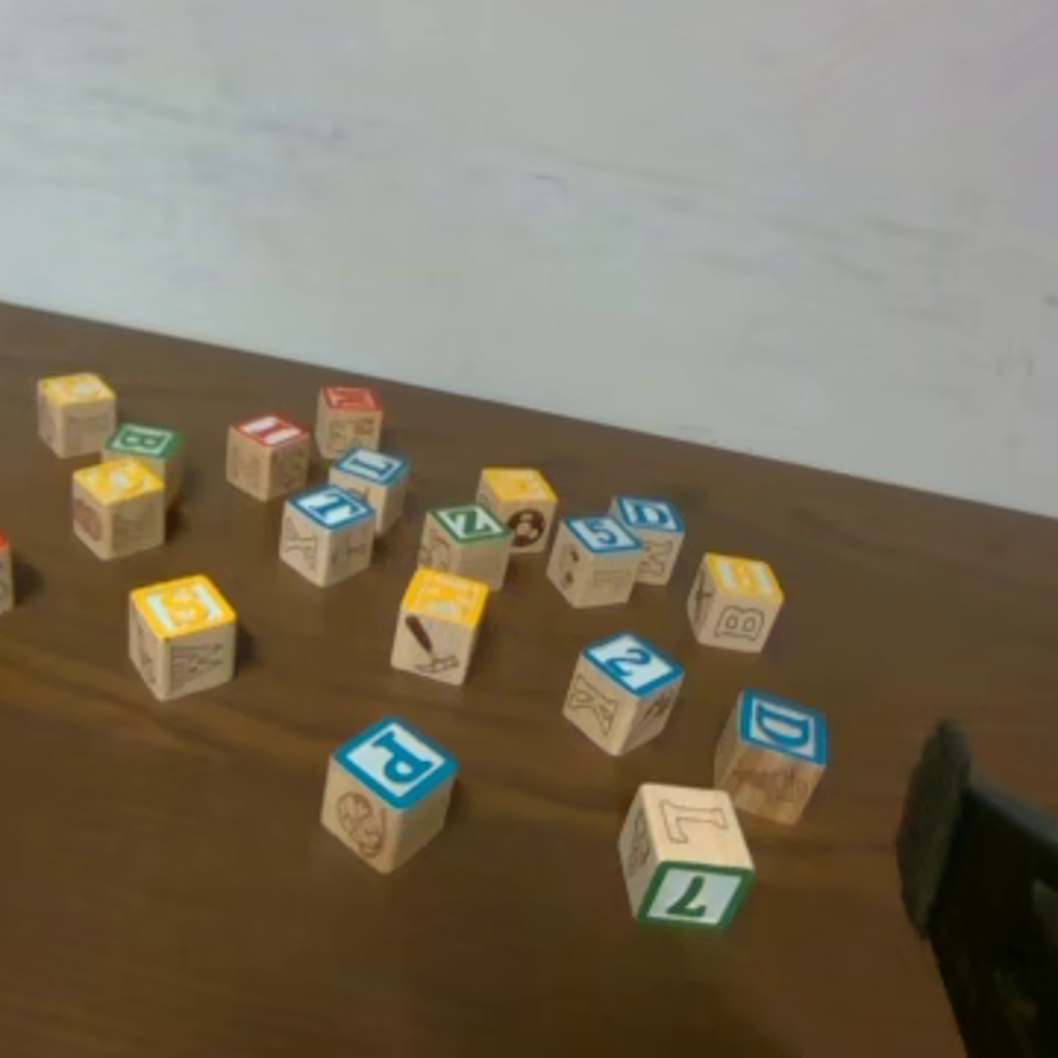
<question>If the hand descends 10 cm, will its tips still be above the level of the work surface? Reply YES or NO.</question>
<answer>YES.</answer>
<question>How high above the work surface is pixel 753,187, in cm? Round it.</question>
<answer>Its height is 16 cm.</answer>
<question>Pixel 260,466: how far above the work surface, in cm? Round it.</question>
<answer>It's 2 cm up.</answer>
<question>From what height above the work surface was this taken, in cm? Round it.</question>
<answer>It's 25 cm up.</answer>
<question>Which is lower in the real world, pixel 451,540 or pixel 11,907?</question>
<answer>It's pixel 11,907.</answer>
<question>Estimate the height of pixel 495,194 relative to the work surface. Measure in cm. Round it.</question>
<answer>Its height is 13 cm.</answer>
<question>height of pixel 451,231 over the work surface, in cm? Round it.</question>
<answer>It's 10 cm up.</answer>
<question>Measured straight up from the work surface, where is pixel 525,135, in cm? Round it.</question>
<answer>It's 16 cm up.</answer>
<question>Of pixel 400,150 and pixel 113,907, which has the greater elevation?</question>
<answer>It's pixel 400,150.</answer>
